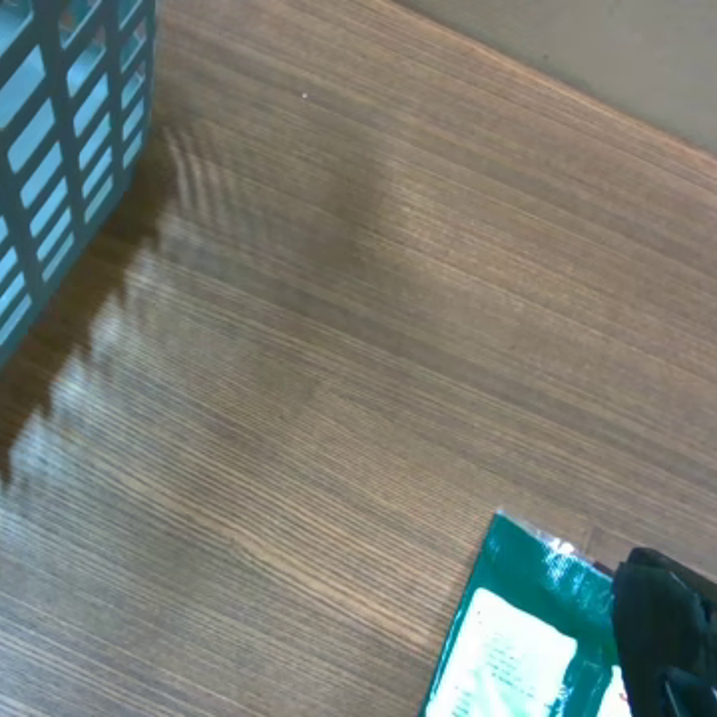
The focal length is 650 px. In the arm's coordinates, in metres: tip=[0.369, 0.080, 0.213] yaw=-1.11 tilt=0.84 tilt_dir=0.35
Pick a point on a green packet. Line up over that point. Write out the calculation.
Green packet: at (528, 664)
Where the gripper would land: (227, 606)
Gap right in the picture: about 0.141 m
Gap up in the picture: about -0.026 m
Picture right, in the arm's axes = (cos(yaw), sin(yaw)) = (cos(-1.11), sin(-1.11)) = (0.445, -0.896)
Picture up, in the arm's axes = (-sin(yaw), cos(yaw)) = (0.896, 0.445)
Move = gap right * picture right + gap up * picture up = 0.141 * (0.445, -0.896) + (-0.026) * (0.896, 0.445) = (0.039, -0.138) m
Goal = tip + move = (0.369, 0.080) + (0.039, -0.138) = (0.408, -0.058) m
Distance to move = sqrt(0.039^2 + (-0.138)^2) = 0.143 m
Lined up to begin with (within 0.02 m)? 0.143 >= 0.02, so no
